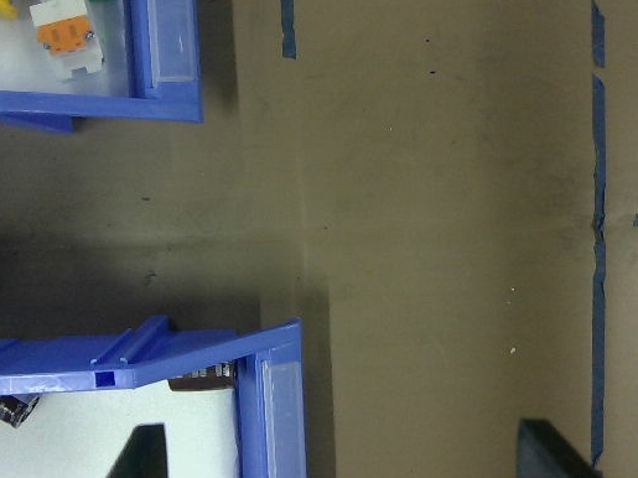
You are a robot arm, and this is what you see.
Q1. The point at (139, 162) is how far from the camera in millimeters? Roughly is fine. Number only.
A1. 437

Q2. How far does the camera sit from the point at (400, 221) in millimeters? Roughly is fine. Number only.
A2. 452

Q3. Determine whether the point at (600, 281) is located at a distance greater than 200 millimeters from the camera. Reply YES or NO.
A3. YES

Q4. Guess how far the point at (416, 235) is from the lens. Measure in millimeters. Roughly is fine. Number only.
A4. 454

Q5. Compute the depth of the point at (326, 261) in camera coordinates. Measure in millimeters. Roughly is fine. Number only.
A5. 453

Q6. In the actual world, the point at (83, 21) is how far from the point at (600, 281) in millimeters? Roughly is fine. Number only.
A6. 430

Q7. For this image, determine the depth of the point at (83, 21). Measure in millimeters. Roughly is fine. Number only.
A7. 369

